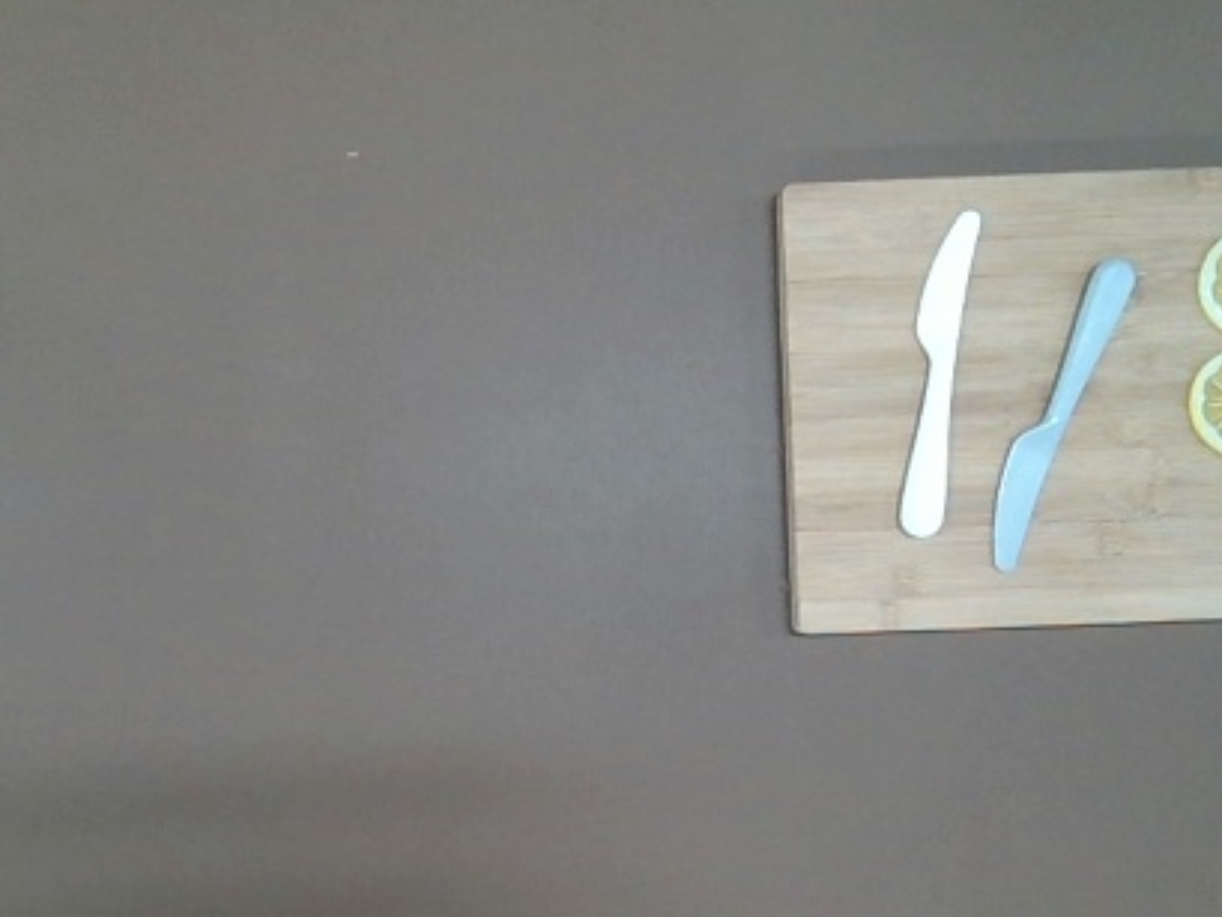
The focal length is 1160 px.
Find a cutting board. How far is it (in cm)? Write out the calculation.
Position in the image: (1100, 401)
Opposite edges: (1095, 174), (1110, 621)
Apparent size = √((1110 − 1095)² + (621 − 174)²) = 447 px
Physical size ≈ 23.8 cm
Distance = focal length × physical size ÷ apparent size = 1160 × 23.8 ÷ 447 = 61.8 cm
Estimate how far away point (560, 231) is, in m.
0.62
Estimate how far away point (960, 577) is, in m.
0.61
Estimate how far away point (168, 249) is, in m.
0.63
